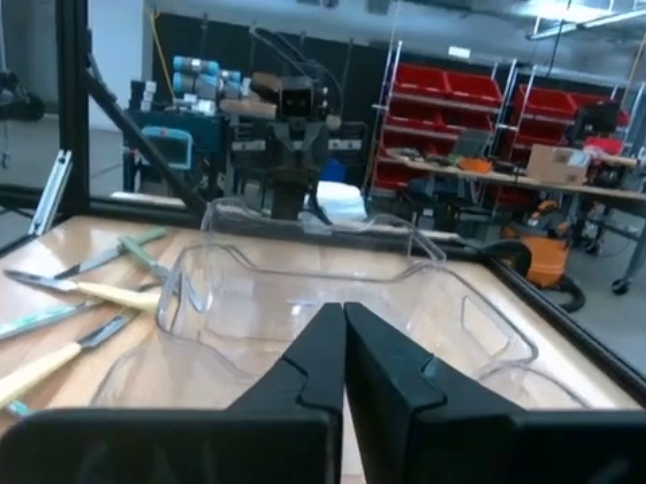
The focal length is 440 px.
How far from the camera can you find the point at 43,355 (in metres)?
0.363

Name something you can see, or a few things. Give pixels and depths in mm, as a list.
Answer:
- silverware (18,327): 381 mm

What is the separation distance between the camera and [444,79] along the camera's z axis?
12.947ft

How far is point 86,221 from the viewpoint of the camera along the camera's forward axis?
0.682 m

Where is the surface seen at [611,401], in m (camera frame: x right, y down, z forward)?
(0.289, 0.160, 0.449)

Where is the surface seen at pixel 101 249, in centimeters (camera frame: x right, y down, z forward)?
(-30.8, 1.0, 58.9)

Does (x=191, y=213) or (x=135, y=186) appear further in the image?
(x=135, y=186)

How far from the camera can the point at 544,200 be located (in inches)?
125.99

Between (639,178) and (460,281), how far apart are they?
3.522 m

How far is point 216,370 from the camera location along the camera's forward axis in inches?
15.23

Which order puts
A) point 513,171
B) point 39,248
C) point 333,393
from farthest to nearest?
point 513,171, point 39,248, point 333,393

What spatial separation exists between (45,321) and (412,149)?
11.879 ft

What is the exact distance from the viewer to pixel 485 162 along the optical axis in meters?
3.091

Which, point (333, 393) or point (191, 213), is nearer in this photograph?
point (333, 393)

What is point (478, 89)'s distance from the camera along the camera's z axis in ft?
13.197

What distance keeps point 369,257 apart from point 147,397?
454 millimetres

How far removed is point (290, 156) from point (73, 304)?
11.83 inches

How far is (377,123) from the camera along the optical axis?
4.066m
